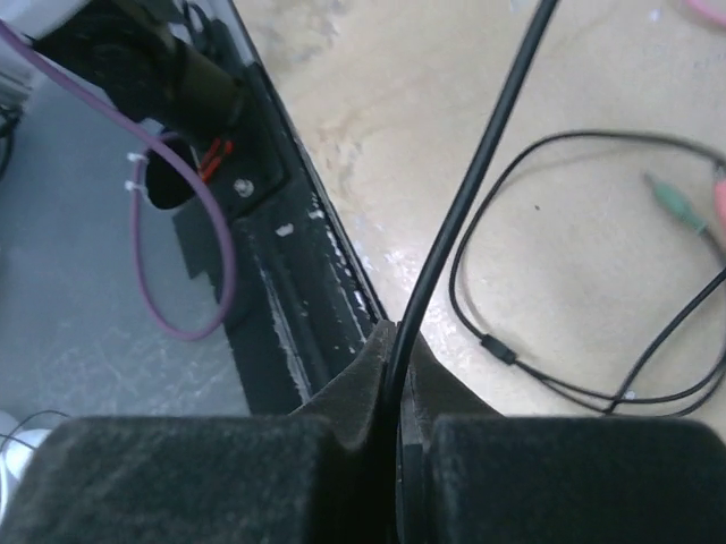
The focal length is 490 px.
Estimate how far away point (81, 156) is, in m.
0.505
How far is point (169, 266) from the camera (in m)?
0.409
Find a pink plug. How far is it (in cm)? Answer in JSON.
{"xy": [724, 187], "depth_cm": 24.3}
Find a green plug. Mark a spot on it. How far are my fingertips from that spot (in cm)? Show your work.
Where the fingertips would meet: pixel (396, 330), depth ≈ 15.0 cm
Green plug: pixel (670, 198), depth ≈ 25.3 cm
Forward = object depth - fingertip depth = 25.3 - 15.0 = 10.3 cm
Right of the fingertips ≈ 14.1 cm
Down from the fingertips ≈ -5.7 cm
Straight-line distance = sqrt(forward^2 + right^2 + down^2) = sqrt(10.3^2 + 14.1^2 + (-5.7)^2) = 18.4 cm
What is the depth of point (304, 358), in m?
0.331
